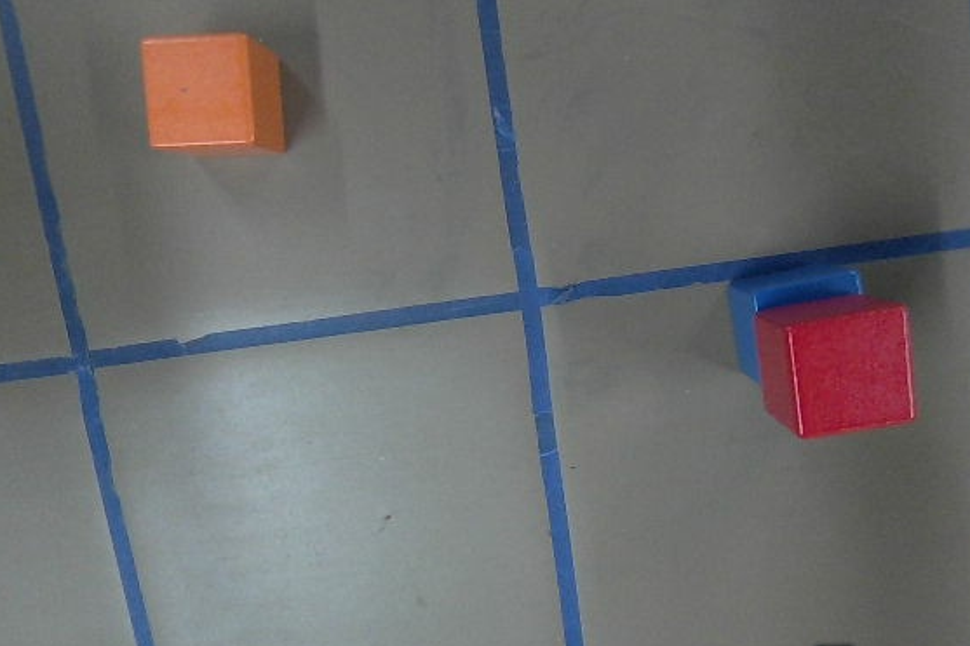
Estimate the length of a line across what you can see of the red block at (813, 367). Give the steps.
True span ≈ 6.1 cm
Edge pixels: (761, 374), (910, 357)
Span in the image = √((910 - 761)² + (374 - 357)²) = 150 px
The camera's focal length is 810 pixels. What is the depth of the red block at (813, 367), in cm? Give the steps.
Distance from the camera = focal length · true span / span in the image = 810 · 6.1 / 150 = 32.9 cm
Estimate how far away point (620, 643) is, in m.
0.46
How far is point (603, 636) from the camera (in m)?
0.46
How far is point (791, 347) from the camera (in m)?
0.34
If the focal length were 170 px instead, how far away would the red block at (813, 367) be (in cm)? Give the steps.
Distance from the camera = focal length · true span / span in the image = 170 · 6.1 / 150 = 6.9 cm
